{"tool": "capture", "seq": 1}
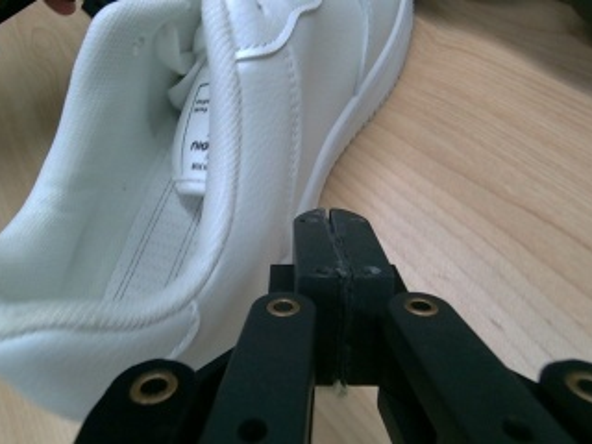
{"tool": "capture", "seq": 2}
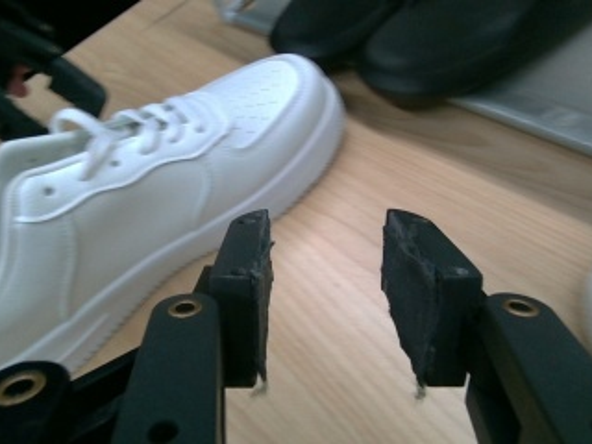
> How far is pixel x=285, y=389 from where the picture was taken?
197 mm
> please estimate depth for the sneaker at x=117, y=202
191 mm
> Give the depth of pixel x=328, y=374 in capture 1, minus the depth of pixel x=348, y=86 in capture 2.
-228 mm
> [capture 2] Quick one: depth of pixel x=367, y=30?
288 mm
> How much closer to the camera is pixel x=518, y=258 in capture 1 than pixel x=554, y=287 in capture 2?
34 mm
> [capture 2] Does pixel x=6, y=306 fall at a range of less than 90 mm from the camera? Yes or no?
no
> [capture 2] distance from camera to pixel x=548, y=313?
68 mm
